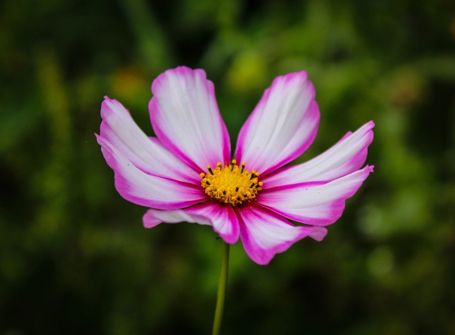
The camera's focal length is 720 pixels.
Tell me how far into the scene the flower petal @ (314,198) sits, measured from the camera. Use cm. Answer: It's 17.5 centimetres away.
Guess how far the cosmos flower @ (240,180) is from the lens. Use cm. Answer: Close to 19.3 centimetres.
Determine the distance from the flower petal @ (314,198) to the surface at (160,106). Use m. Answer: It comes to 0.050 metres.
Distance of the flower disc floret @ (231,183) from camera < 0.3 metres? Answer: yes
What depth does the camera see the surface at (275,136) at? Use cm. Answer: Looks like 20.2 centimetres.
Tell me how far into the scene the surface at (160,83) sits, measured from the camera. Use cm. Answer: It's roughly 19.5 centimetres from the lens.
